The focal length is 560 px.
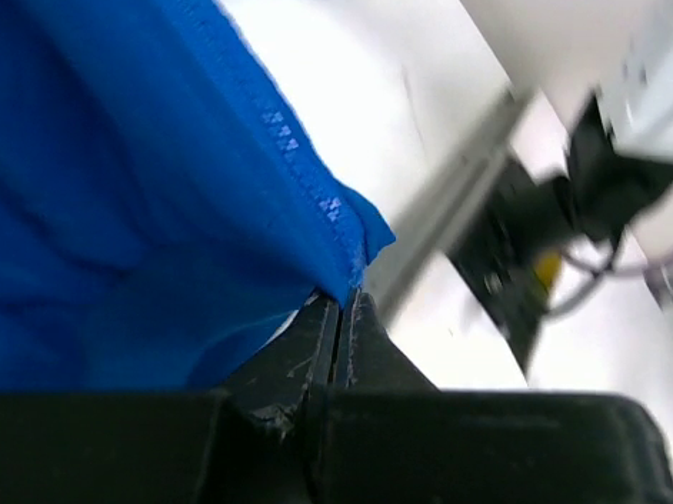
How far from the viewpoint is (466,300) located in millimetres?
399

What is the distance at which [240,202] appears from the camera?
129 millimetres

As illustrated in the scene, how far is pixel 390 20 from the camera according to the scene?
489 mm

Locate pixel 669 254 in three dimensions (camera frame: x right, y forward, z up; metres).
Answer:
(0.437, 0.709, -0.004)

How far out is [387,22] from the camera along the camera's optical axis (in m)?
0.48

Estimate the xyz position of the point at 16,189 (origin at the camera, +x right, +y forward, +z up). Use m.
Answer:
(-0.096, 0.172, 0.019)

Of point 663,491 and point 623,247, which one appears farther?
point 623,247

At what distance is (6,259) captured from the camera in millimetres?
171

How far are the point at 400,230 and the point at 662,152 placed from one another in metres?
0.18

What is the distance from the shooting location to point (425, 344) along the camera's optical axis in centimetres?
35.0

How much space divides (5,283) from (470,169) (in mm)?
396

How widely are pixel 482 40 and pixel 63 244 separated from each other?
0.57 m

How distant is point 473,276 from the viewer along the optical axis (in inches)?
16.10

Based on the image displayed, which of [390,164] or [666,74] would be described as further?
[390,164]

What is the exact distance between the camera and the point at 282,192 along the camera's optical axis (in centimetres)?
12.7

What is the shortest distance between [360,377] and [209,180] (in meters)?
0.07

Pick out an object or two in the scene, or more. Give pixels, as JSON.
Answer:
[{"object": "zipper teeth", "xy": [289, 144]}]

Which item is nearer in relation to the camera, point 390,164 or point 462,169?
point 390,164
